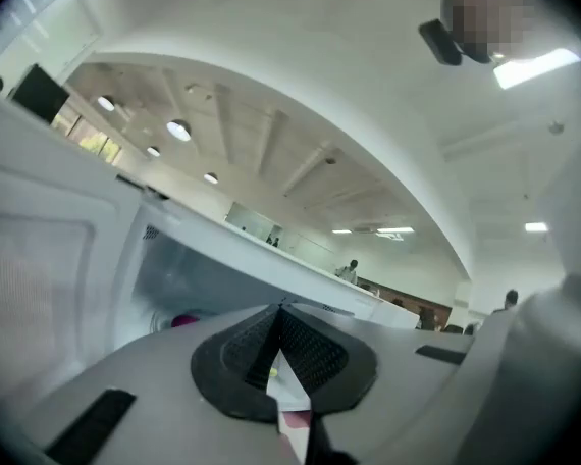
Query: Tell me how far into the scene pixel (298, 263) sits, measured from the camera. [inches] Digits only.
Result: 6.6
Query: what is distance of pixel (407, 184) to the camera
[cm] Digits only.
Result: 144.9
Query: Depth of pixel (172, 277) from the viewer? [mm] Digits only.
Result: 306
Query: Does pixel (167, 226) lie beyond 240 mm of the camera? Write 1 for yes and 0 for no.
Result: 0
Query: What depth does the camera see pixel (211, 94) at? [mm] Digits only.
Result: 2405
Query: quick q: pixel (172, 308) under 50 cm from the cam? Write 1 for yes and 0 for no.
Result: 1
